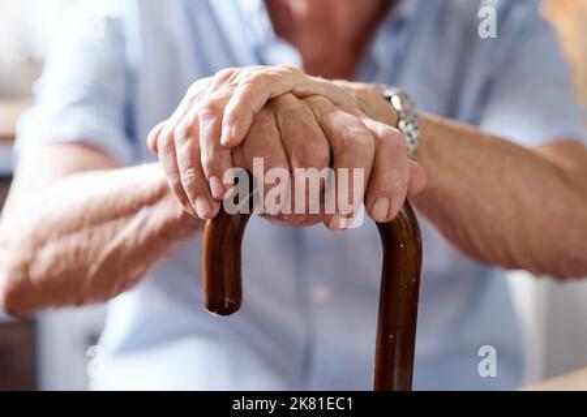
1. Out of the wristwatch and the wooden walking cane, which one is the farther away? Tell me briefly.
That would be the wristwatch.
2. The wooden walking cane less wide than 2 in? (Y/N)
N
3. Please compute the straight-line distance between the wristwatch located at x=405, y=116 and the wooden walking cane located at x=389, y=296. Tell me briefly.
approx 11.4 in
